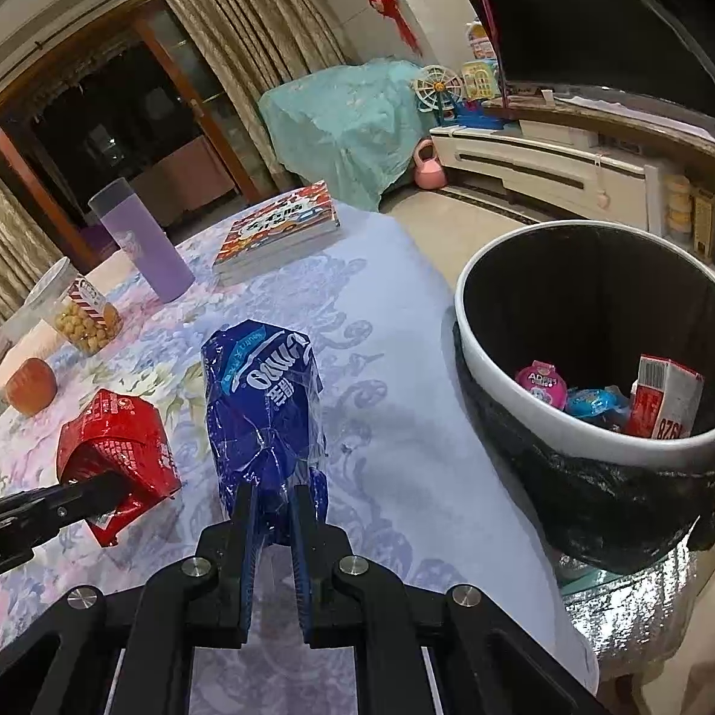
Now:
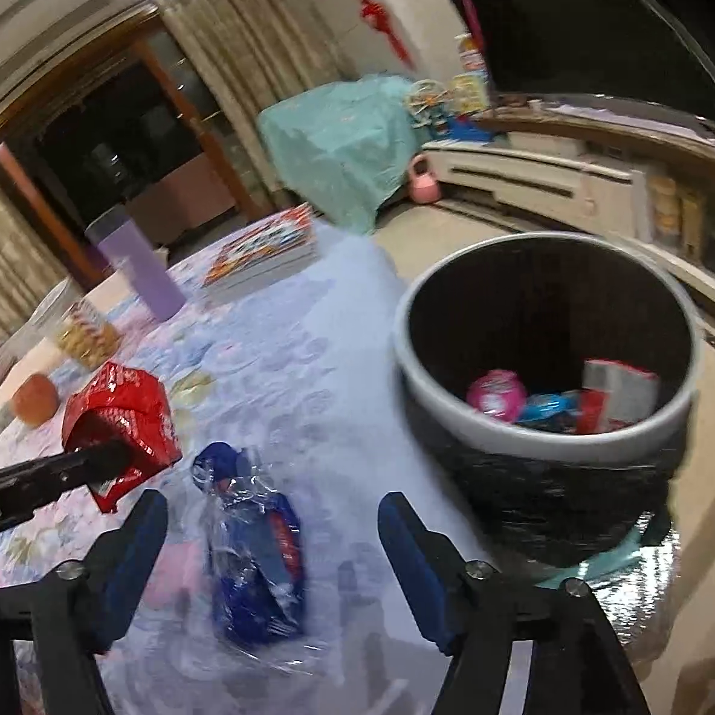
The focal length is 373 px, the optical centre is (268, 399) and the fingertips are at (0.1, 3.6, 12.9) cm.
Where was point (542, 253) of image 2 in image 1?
[593, 242]
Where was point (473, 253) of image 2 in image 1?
[522, 237]
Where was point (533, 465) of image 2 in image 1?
[616, 470]
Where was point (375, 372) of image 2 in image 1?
[428, 360]
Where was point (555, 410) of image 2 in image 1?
[603, 406]
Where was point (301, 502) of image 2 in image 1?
[356, 510]
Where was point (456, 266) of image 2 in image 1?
[505, 249]
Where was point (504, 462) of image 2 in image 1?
[585, 466]
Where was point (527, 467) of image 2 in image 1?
[610, 472]
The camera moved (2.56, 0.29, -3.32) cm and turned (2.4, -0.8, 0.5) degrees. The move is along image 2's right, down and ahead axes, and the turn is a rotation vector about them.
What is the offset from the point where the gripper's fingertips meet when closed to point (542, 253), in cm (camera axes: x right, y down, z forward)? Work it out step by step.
Same point in image 1: (593, 242)
Lens distortion: too large to triangulate
Depth by eye ~ 21.2 cm
Right of the camera ~ 21.0 cm
Down from the camera ~ -11.2 cm
From the fingertips = (right, down, depth) - fingertips = (21.0, -11.2, 21.2) - (0.1, 3.6, 12.9) = (20.9, -14.8, 8.3) cm
Between the fingers? no
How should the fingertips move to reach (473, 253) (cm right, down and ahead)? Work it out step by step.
Same point in image 1: (522, 237)
Lens distortion: too large to triangulate
Depth by eye ~ 23.4 cm
Right of the camera ~ 15.4 cm
Down from the camera ~ -10.9 cm
From the fingertips = (right, down, depth) - fingertips = (15.4, -10.9, 23.4) - (0.1, 3.6, 12.9) = (15.3, -14.5, 10.5) cm
Between the fingers? no
